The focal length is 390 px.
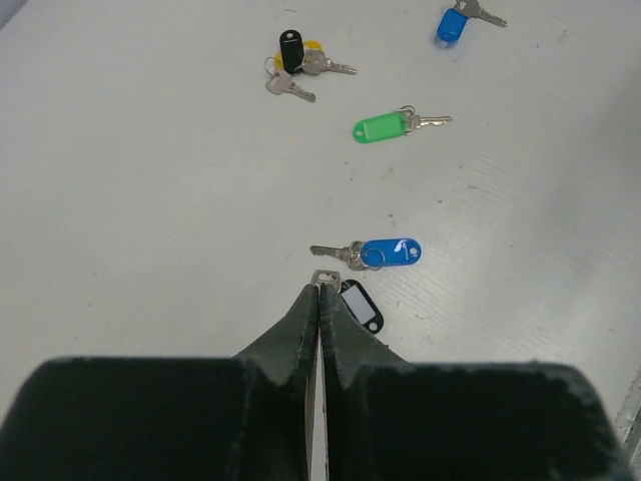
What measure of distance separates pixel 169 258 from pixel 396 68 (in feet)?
0.894

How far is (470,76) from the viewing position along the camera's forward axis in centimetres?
35.9

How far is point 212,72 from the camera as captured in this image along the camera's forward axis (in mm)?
393

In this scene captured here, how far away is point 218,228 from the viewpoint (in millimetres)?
348

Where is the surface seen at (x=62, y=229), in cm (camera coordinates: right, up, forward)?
(-24.3, 1.4, 36.6)

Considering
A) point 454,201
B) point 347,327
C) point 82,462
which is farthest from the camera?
point 454,201

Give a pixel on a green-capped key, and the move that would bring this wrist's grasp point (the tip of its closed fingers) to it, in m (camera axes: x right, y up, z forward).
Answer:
(383,127), offset (0.055, 0.122, 0.201)

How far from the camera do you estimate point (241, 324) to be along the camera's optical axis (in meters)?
0.323

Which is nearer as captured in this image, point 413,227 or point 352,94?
point 413,227

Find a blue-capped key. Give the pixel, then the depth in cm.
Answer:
[391,253], 32.0 cm

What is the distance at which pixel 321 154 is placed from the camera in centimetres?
35.5

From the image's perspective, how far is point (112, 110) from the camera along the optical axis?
39.5cm

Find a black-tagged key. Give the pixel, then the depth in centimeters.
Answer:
(363, 307), 31.5 centimeters

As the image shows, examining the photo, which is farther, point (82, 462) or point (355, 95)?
point (355, 95)

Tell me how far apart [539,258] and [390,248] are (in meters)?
0.118

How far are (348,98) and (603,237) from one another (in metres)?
0.246

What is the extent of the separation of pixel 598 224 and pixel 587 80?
135 millimetres

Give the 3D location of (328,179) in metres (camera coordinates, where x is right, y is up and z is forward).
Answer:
(0.006, 0.057, 0.348)

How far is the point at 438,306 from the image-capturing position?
0.309 metres

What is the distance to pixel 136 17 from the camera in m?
0.424
